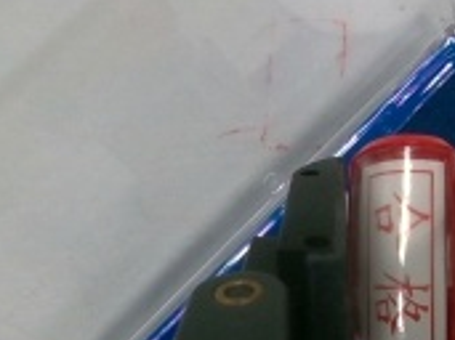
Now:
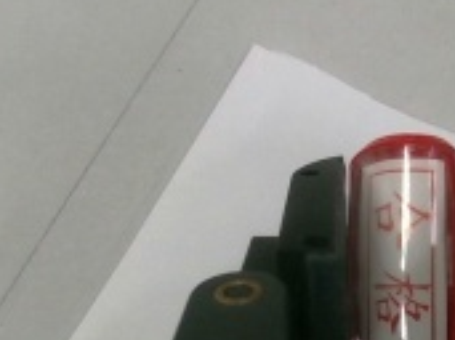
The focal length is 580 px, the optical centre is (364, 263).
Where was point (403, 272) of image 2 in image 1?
moved
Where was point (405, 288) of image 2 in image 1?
moved
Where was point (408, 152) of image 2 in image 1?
moved
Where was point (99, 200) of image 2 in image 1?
out of view
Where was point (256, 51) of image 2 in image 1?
out of view
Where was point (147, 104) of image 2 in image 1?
out of view
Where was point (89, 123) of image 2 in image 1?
out of view
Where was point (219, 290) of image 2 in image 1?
on the gripper
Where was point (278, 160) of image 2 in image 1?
out of view
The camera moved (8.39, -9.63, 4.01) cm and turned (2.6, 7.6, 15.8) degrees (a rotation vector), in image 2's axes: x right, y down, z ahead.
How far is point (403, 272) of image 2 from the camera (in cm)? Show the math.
Match in image 1: it moved, so can't triangulate
Estimated depth ≈ 10.3 cm
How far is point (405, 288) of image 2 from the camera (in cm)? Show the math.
Match in image 1: it moved, so can't triangulate
Estimated depth ≈ 10.3 cm
